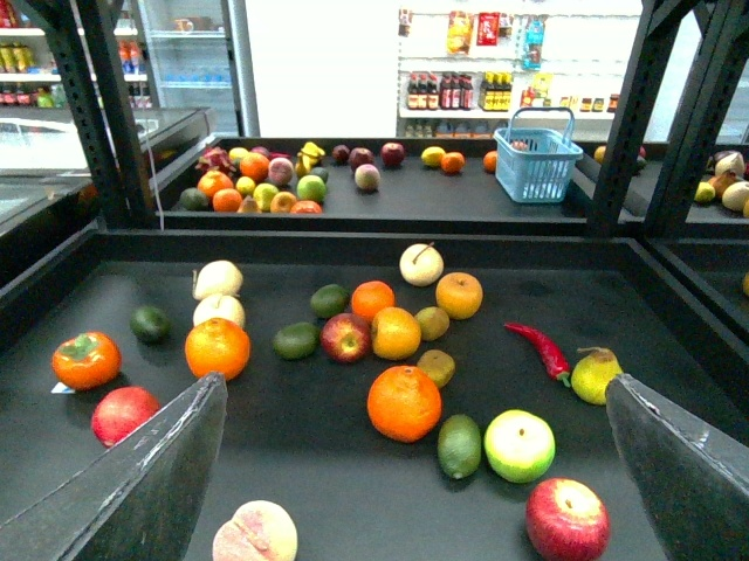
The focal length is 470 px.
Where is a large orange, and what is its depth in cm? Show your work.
Pixel: (404, 403)
Edge pixels: (378, 377), (431, 430)
Apparent size = √((431 - 378)² + (430 - 377)²) = 75 px
Real size ≈ 9.6 cm
Distance = focal length · real size / apparent size = 470 · 9.6 / 75 = 60.2 cm
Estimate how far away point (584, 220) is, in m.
1.06
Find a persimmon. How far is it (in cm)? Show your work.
Pixel: (86, 359)
Edge pixels: (75, 338), (99, 386)
Apparent size = √((99 - 75)² + (386 - 338)²) = 54 px
Real size ≈ 7.9 cm
Distance = focal length · real size / apparent size = 470 · 7.9 / 54 = 68.8 cm
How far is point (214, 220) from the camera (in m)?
1.08
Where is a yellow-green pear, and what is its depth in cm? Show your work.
Pixel: (596, 374)
Edge pixels: (587, 402), (603, 347)
Apparent size = √((603 - 587)² + (402 - 347)²) = 57 px
Real size ≈ 8.1 cm
Distance = focal length · real size / apparent size = 470 · 8.1 / 57 = 66.8 cm
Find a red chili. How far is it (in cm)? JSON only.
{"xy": [551, 353], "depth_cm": 73.2}
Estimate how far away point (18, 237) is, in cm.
91.6
